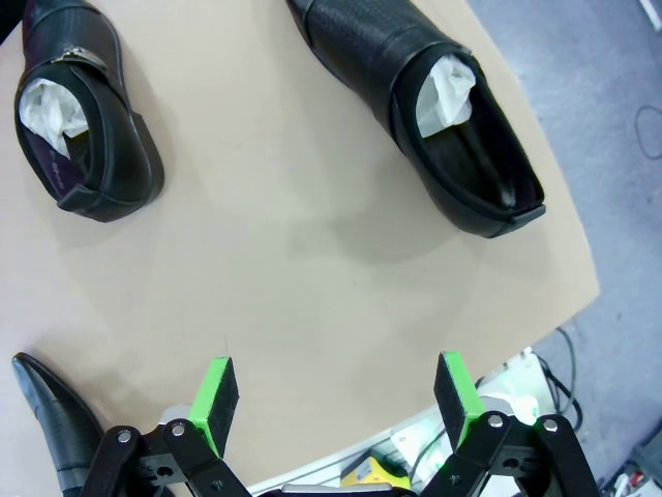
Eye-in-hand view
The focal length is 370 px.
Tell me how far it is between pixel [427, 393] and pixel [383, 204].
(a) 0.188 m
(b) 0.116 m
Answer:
a
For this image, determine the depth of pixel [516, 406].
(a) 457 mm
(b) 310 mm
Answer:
a
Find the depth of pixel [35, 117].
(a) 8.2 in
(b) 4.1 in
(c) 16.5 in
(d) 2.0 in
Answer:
a
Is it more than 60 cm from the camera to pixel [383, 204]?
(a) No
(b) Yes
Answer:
a
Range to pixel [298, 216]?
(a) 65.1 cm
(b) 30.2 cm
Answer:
b
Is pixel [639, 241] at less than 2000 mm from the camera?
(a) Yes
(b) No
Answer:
a
